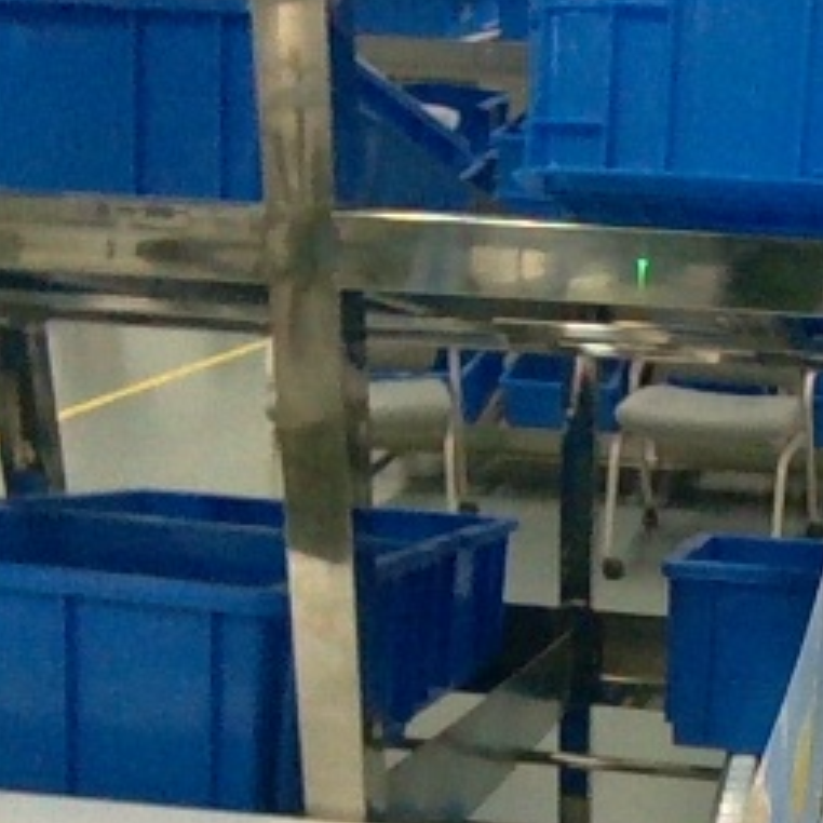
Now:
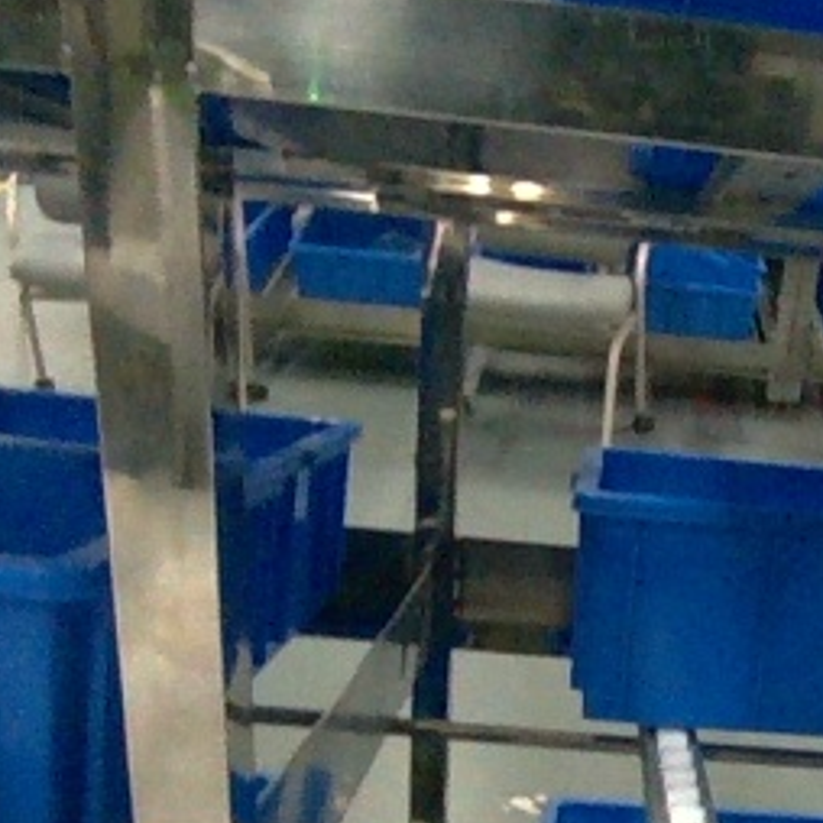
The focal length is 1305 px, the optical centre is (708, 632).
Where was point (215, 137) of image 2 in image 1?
[353, 315]
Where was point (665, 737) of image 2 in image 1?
[737, 759]
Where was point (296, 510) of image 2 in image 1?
[457, 583]
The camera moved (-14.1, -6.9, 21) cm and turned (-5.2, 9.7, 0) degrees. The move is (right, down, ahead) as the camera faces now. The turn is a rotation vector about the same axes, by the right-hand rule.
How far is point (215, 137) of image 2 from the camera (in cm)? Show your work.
In image 1: (353, 315)
Lens distortion: small
Corrected for the turn = (353, 315) rotated by (5.2, -9.7, 0) degrees = (88, 161)
Shift in x = 88 - 215 = -127 px
Pixels from centre = 88 - 708 = -620 px
Depth = (focal length · move right - pixels from centre · move ahead) / shift = (1305 · (-14.1) - (-620) · 21) / (-127) = (-18400.5 - (-13020)) / (-127) = -5380.5 / (-127) = 42.4 cm
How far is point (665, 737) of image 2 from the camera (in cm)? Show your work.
In image 1: (737, 759)
Lens distortion: small
Corrected for the turn = (737, 759) rotated by (5.2, -9.7, 0) degrees = (515, 641)
Shift in x = 515 - 665 = -150 px
Pixels from centre = 515 - 708 = -193 px
Depth = (focal length · move right - pixels from centre · move ahead) / shift = (1305 · (-14.1) - (-193) · 21) / (-150) = (-18400.5 - (-4053)) / (-150) = -14347.5 / (-150) = 95.7 cm
